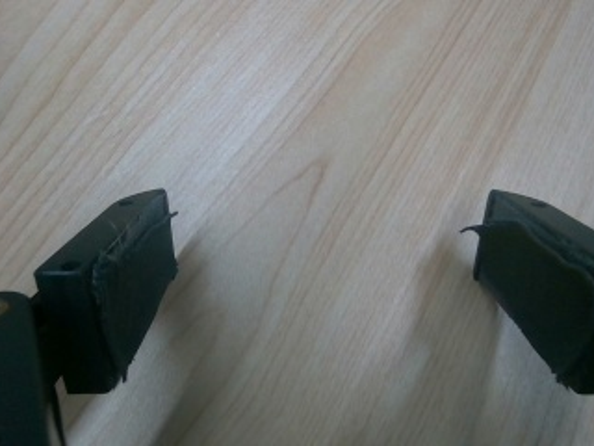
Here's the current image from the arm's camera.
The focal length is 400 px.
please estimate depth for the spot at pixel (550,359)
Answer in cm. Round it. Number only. 7
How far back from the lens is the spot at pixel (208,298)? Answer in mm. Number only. 103
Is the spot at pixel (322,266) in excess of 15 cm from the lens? No.
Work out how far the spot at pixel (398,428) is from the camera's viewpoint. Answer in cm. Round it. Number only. 9
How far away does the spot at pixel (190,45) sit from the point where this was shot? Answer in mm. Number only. 132
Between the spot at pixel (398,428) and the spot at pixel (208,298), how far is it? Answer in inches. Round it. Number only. 2
